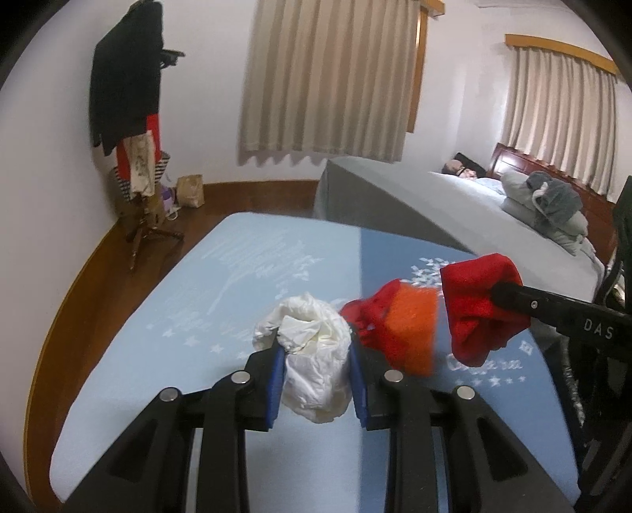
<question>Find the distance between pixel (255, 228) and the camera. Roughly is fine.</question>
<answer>0.4 m, roughly.</answer>
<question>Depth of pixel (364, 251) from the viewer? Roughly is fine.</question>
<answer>It's roughly 0.4 m from the lens.</answer>
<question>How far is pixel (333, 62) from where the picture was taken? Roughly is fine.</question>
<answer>About 1.5 m.</answer>
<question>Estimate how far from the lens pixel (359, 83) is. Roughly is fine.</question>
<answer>Close to 1.6 m.</answer>
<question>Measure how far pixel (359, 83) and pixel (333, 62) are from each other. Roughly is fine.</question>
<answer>Roughly 0.3 m.</answer>
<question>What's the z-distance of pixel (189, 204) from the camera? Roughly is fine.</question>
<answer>Maybe 1.7 m.</answer>
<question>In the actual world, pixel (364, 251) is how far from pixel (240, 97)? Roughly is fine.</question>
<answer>Approximately 1.8 m.</answer>
